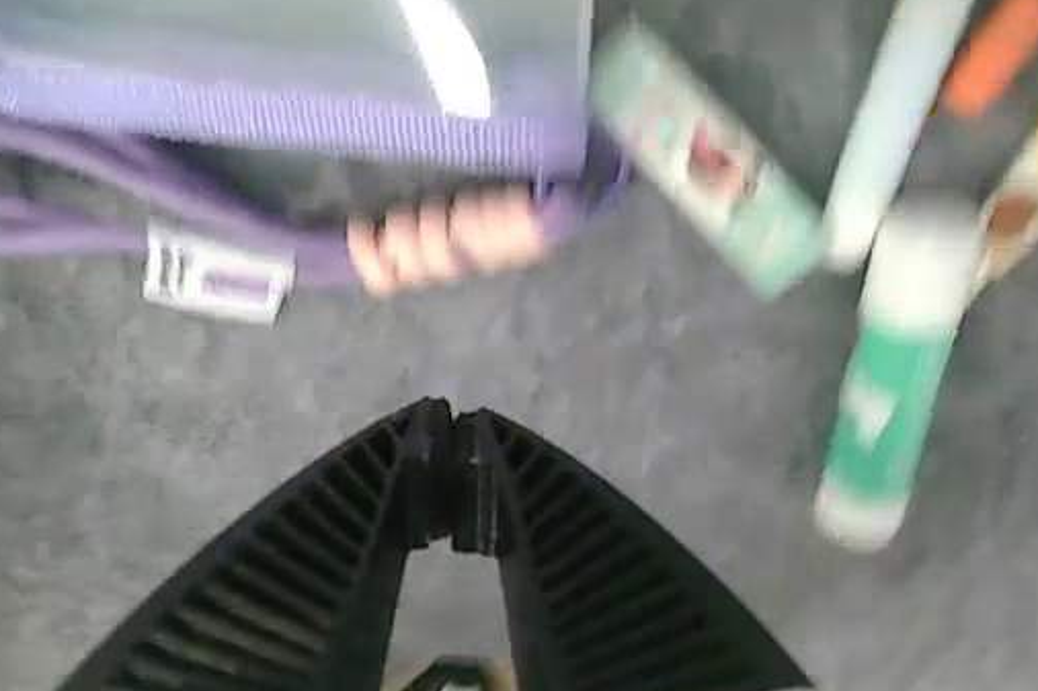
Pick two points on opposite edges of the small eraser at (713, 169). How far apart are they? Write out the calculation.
True size ≈ 6.3 cm
Endpoints: (600, 48), (808, 271)
Apparent size = √((808 - 600)² + (271 - 48)²) = 305 px
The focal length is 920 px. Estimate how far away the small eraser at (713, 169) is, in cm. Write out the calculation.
Depth = focal length · true size / apparent size = 920 · 6.3 / 305 = 19.0 cm
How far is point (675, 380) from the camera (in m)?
0.218
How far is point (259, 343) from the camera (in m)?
0.213
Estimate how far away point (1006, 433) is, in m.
0.224
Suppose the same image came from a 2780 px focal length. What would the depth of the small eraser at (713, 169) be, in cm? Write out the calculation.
Depth = focal length · true size / apparent size = 2780 · 6.3 / 305 = 57.4 cm
